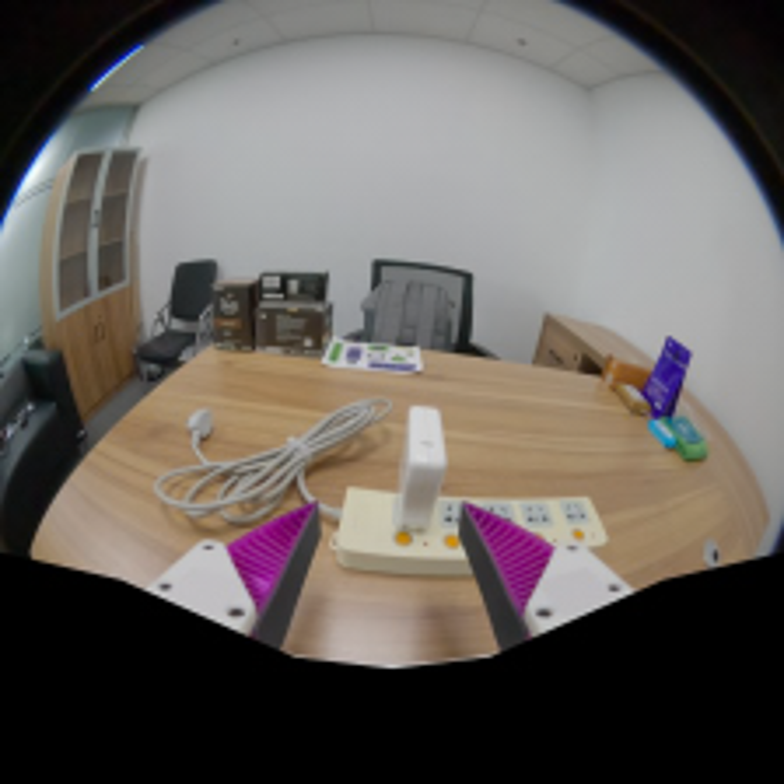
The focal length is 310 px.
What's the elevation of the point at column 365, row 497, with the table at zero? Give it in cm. 3.4 cm
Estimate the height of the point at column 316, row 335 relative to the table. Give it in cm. 4.7 cm
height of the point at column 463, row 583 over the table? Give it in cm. 0.0 cm
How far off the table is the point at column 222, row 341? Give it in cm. 2.3 cm
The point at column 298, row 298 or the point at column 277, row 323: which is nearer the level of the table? The point at column 277, row 323
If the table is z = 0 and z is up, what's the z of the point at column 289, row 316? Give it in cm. 8.1 cm
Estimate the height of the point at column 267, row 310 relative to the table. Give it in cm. 9.1 cm
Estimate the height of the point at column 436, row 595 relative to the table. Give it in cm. 0.0 cm
